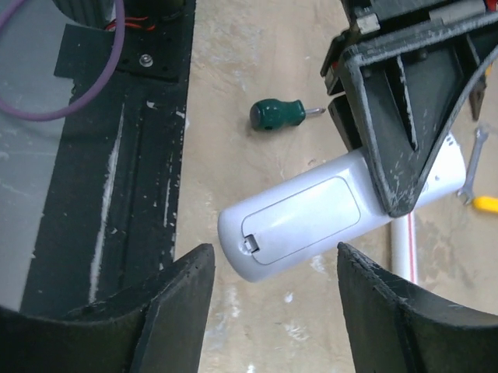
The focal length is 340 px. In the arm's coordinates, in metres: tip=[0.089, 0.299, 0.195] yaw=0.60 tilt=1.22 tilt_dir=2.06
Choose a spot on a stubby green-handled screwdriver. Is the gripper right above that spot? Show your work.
Stubby green-handled screwdriver: at (276, 114)
Going straight down, the gripper lands at: (258, 262)
Offset right in the picture ≈ 0.043 m
Offset up in the picture ≈ 0.175 m
Picture right, in the arm's axes = (cos(yaw), sin(yaw)) = (cos(0.60), sin(0.60)) = (0.825, 0.565)
Picture up, in the arm's axes = (-sin(yaw), cos(yaw)) = (-0.565, 0.825)
Move = offset right × picture right + offset up × picture up = 0.043 × (0.825, 0.565) + 0.175 × (-0.565, 0.825) = (-0.063, 0.169) m
New position = tip + move = (0.089, 0.299) + (-0.063, 0.169) = (0.026, 0.468) m
Length of the move = √((-0.063)² + 0.169²) = 0.180 m
Lined up (within 0.02 m)? 0.180 ≥ 0.02, so no
